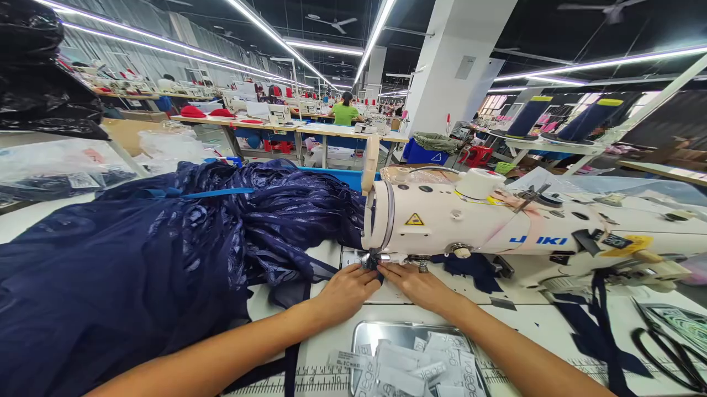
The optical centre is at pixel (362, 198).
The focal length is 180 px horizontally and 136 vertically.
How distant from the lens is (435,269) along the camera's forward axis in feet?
1.179

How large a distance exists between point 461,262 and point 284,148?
135.57 inches

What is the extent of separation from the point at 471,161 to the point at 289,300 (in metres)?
4.579

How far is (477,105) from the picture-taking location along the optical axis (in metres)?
2.273

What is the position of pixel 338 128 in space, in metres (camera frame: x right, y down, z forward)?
(-0.250, -0.959, 1.806)

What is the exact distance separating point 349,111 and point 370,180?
9.422 feet

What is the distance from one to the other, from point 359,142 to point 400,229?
208.0cm

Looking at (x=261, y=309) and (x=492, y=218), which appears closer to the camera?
(x=492, y=218)

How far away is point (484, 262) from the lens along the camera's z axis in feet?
1.159

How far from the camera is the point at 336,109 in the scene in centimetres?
259.3

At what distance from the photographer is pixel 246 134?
179.9cm

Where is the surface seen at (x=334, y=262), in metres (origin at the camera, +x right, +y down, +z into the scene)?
(-0.055, 0.172, 0.355)

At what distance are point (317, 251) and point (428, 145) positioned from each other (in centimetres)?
234.9

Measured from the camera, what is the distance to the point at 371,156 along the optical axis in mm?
219

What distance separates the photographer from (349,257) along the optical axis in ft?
1.209

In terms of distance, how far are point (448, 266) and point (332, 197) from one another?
12.40 inches

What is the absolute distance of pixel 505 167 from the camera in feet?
12.601

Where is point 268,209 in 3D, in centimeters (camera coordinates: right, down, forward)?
(-18.1, 2.7, 34.0)

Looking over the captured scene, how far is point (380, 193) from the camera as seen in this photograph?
197mm
